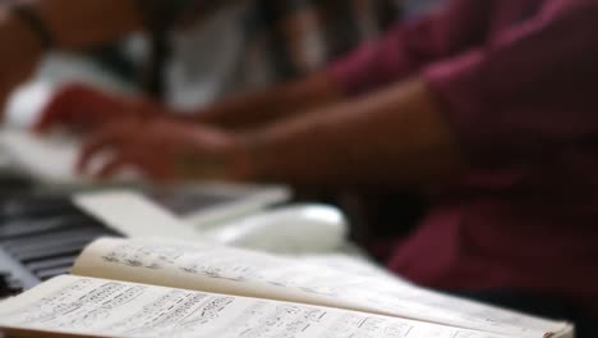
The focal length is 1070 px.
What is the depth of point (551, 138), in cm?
115.2
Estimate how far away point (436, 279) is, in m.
1.117
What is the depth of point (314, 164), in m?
1.314
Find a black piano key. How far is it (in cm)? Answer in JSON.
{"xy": [51, 251], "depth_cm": 94.0}
